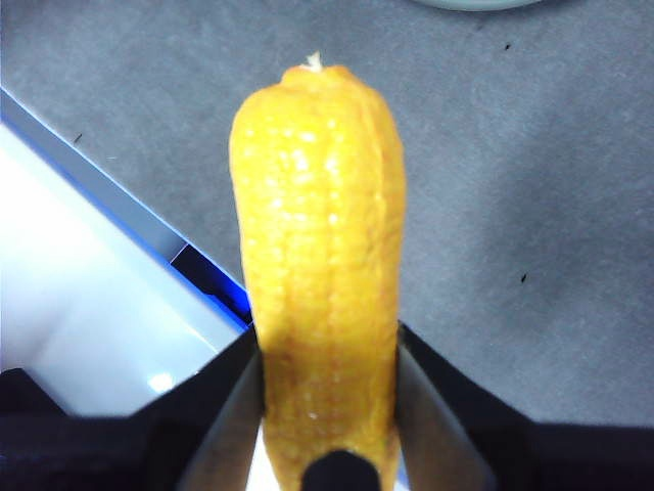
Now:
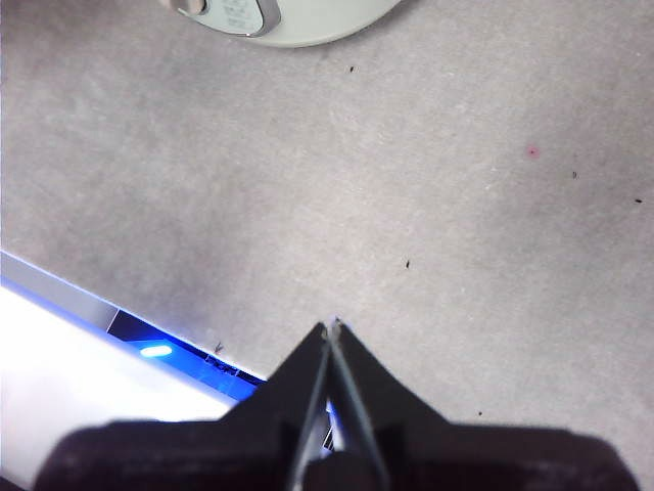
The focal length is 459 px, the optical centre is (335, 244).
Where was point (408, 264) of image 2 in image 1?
[523, 278]
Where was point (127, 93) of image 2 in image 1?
[257, 28]
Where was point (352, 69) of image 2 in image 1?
[507, 46]
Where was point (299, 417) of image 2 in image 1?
on the gripper
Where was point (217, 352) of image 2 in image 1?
hidden
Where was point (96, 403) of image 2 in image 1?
[155, 345]
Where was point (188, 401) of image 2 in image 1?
hidden
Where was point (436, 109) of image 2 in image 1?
[597, 111]
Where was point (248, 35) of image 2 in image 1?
out of view
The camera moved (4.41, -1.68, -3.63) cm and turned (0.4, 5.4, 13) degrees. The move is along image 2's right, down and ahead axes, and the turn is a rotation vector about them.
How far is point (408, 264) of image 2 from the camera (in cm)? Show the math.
Same point in image 1: (523, 278)
Lens distortion: small
With the camera's turn undone = (523, 278) rotated by (-0.4, -5.4, -13) degrees = (478, 243)
Parallax in x = 478 − 408 = 70 px
Pixels from centre = 478 − 335 = 143 px
Depth = (focal length × move right − pixels from centre × move ahead) ÷ parallax = (459 × 4.41 − 143 × (-3.63)) ÷ 70 = (2024.19 − (-519.09)) ÷ 70 = 2543.28 ÷ 70 = 36.3 cm
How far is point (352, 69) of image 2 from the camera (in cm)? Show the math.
Same point in image 1: (507, 46)
Lens distortion: small
With the camera's turn undone = (507, 46) rotated by (-0.4, -5.4, -13) degrees = (413, 27)
Parallax in x = 413 − 352 = 61 px
Pixels from centre = 413 − 335 = 78 px
Depth = (focal length × move right − pixels from centre × move ahead) ÷ parallax = (459 × 4.41 − 78 × (-3.63)) ÷ 61 = (2024.19 − (-283.14)) ÷ 61 = 2307.33 ÷ 61 = 37.8 cm
